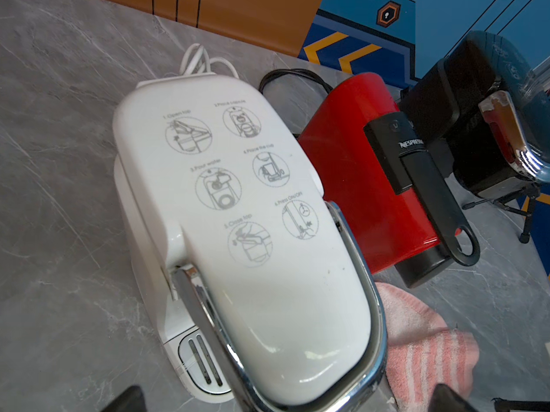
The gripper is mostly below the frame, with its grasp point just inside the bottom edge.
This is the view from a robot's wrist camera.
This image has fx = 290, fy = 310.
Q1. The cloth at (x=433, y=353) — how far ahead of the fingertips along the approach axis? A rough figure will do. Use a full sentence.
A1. The axial distance from the jaws to the cloth is 22 cm.

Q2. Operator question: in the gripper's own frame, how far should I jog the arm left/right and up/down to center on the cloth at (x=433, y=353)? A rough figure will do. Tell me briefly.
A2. The gripper should go 20 cm right and 22 cm down.

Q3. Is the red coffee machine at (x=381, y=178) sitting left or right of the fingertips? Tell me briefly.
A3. The red coffee machine lies to the gripper's right.

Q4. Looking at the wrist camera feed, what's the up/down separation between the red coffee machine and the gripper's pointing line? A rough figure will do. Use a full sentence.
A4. The TCP, moving up or down in the tool frame to center on the red coffee machine, needs to go 1 cm up.

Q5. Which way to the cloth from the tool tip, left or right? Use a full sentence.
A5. In this image, the cloth sits on the gripper's right.

